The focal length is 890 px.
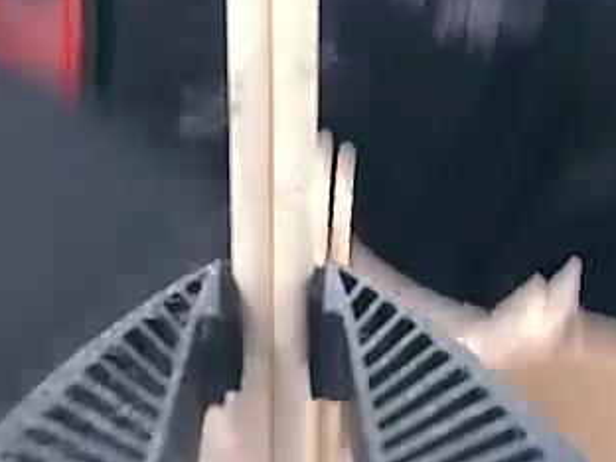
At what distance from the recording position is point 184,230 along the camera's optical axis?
19.23 inches

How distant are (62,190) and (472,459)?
431mm

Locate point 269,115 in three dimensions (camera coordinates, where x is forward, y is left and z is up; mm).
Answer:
(123, 5, 16)

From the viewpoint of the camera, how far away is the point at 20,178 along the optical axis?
0.49 metres

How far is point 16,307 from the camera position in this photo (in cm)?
42.9

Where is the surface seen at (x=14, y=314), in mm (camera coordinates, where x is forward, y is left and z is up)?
(426, 136, -38)

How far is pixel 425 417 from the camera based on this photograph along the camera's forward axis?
0.10m

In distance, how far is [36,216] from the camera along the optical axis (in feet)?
1.56

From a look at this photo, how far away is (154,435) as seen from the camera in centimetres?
9.6

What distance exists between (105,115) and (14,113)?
53 mm

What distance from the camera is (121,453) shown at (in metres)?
0.09

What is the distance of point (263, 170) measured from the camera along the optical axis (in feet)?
0.41

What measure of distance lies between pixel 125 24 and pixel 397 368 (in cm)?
63.7

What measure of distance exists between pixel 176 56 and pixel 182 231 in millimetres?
241

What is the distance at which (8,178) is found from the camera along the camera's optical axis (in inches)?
19.38

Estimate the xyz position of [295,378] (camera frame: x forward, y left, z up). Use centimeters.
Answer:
(13.4, 0.2, -2.1)
